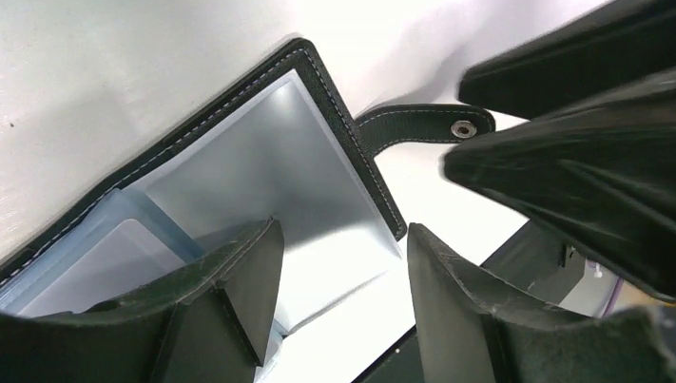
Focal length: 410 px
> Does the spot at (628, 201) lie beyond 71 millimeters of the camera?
Yes
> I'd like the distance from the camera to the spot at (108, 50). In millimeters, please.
111 millimeters
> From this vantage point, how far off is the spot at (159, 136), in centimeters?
12.6 centimeters
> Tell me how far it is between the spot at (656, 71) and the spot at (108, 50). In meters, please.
0.175 meters
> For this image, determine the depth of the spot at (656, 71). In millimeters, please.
138 millimeters
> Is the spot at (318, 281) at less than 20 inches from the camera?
Yes
